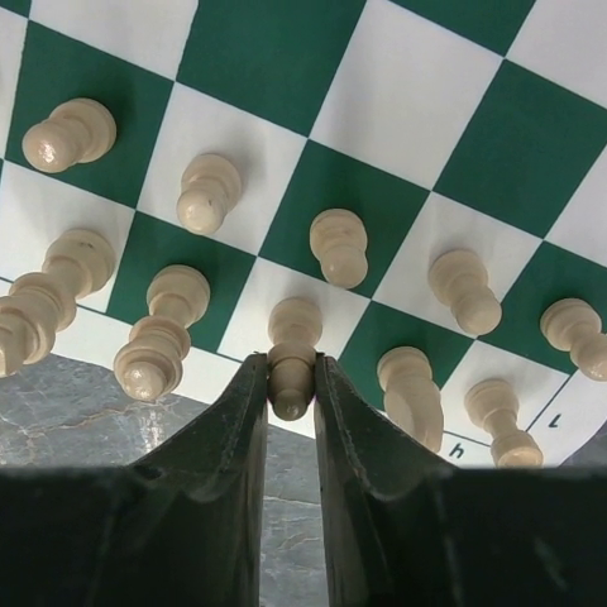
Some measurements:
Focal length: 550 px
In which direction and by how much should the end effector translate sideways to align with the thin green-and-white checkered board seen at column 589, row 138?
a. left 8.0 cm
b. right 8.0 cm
b.
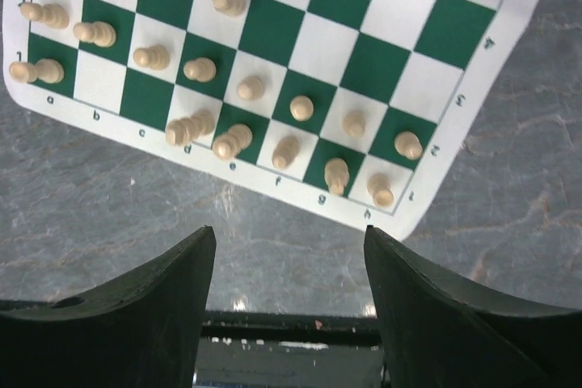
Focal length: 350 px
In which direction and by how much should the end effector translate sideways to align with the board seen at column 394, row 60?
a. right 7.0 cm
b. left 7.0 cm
a.
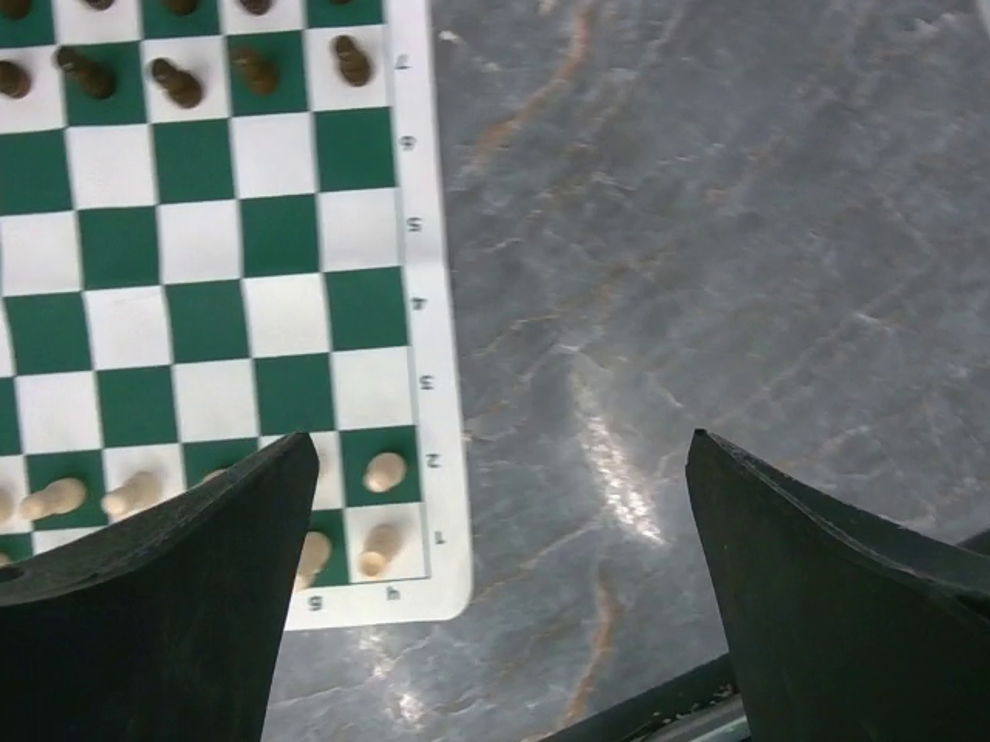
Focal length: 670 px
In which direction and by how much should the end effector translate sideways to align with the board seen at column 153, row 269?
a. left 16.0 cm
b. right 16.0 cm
a.
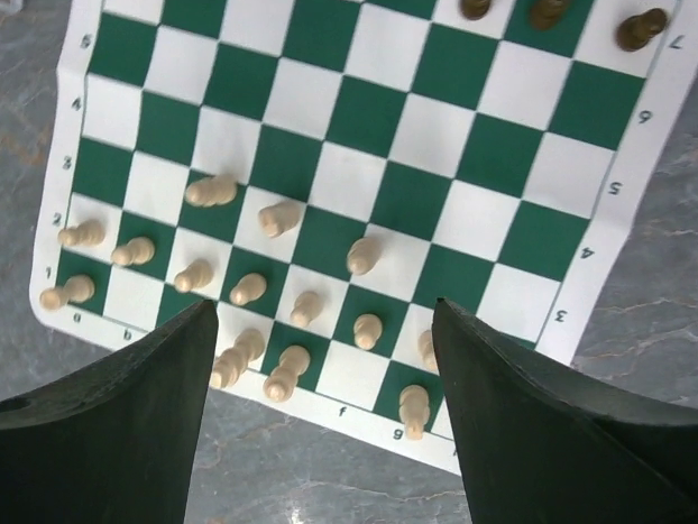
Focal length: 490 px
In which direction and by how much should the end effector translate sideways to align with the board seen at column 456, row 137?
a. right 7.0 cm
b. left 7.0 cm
a.
